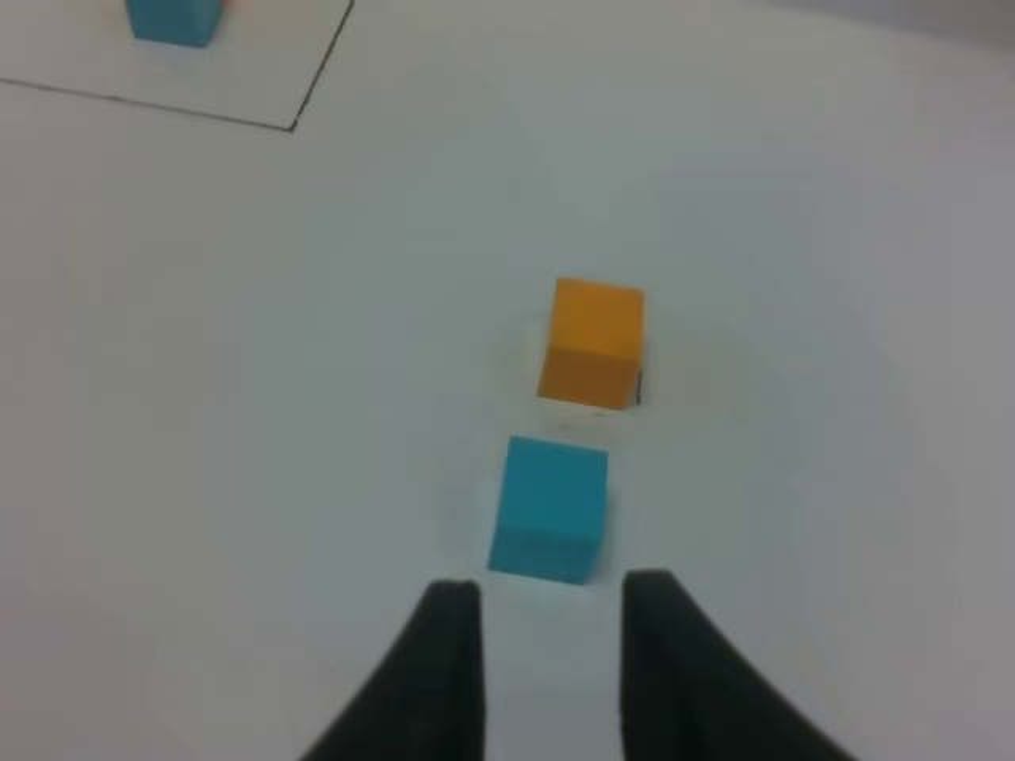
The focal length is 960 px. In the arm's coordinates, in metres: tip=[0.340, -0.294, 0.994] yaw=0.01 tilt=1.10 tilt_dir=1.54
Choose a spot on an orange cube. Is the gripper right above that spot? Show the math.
Orange cube: pixel (595, 340)
Spot straight below the gripper: below the picture
Offset right in the picture ~ 0.060 m
Offset up in the picture ~ 0.222 m
Picture right, in the arm's axes = (cos(yaw), sin(yaw)) = (cos(0.01), sin(0.01)) = (1.000, 0.010)
Picture up, in the arm's axes = (-sin(yaw), cos(yaw)) = (-0.010, 1.000)
Move = offset right * picture right + offset up * picture up = 0.060 * (1.000, 0.010) + 0.222 * (-0.010, 1.000) = (0.058, 0.223) m
Goal = tip + move = (0.340, -0.294) + (0.058, 0.223) = (0.398, -0.071) m
Length of the move = sqrt(0.058**2 + 0.223**2) = 0.230 m
Lined up (within 0.02 m)? 0.230 >= 0.02, so no
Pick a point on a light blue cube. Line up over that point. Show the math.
Light blue cube: pixel (551, 508)
Spot straight below the gripper: below the picture
Offset right in the picture ~ 0.037 m
Offset up in the picture ~ 0.142 m
Picture right, in the arm's axes = (cos(yaw), sin(yaw)) = (cos(0.01), sin(0.01)) = (1.000, 0.010)
Picture up, in the arm's axes = (-sin(yaw), cos(yaw)) = (-0.010, 1.000)
Move = offset right * picture right + offset up * picture up = 0.037 * (1.000, 0.010) + 0.142 * (-0.010, 1.000) = (0.036, 0.142) m
Goal = tip + move = (0.340, -0.294) + (0.036, 0.142) = (0.376, -0.152) m
Length of the move = sqrt(0.036**2 + 0.142**2) = 0.146 m
Lined up before the move (within 0.02 m)? 0.146 >= 0.02, so no
